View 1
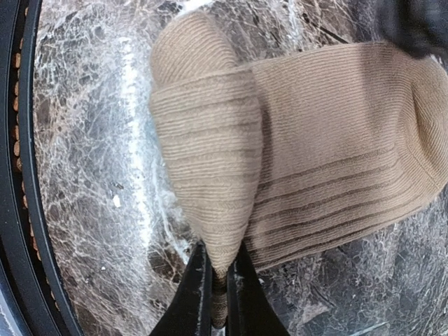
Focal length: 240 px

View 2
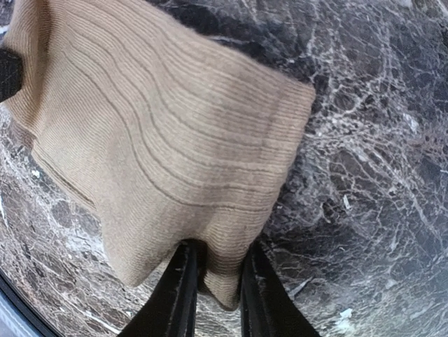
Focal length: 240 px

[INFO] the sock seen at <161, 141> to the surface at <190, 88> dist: 1.8 centimetres
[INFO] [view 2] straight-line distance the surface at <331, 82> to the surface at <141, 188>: 7.4 centimetres
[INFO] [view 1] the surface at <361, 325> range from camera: 10.2 centimetres
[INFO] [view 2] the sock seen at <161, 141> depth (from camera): 6.9 centimetres
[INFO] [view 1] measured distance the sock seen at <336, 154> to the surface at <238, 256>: 5.5 centimetres
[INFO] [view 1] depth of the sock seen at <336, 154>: 8.7 centimetres
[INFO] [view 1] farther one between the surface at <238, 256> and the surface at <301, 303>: the surface at <301, 303>
